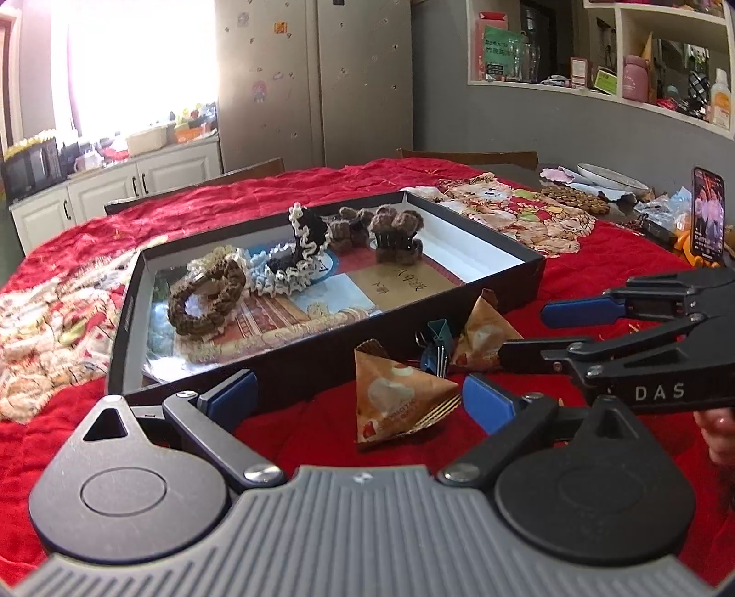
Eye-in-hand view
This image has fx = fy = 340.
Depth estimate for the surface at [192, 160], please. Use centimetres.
150.8 cm.
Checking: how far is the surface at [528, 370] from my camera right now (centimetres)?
16.2 cm.
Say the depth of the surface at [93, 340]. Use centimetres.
22.4 cm.
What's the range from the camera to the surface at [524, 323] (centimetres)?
24.2 cm.
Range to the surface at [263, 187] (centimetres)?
57.5 cm.
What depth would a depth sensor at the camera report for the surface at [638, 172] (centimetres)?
67.2 cm.
